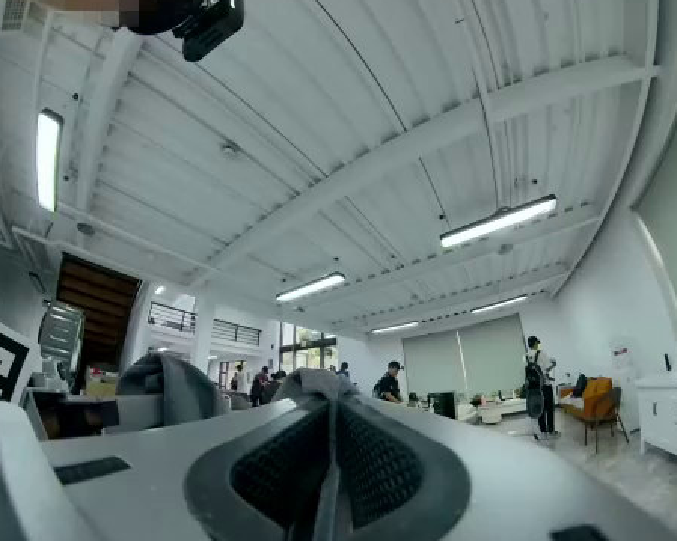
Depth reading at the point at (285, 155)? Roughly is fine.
I'd estimate 1.7 m.

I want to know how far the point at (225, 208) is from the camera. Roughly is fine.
The depth is 2.2 m.

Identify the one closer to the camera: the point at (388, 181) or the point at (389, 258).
The point at (388, 181) sits closer.

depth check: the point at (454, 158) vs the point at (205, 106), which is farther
It would be the point at (454, 158).

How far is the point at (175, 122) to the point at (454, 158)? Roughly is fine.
I get 2.2 m.

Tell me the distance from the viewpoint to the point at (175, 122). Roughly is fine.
1.3 m from the camera.

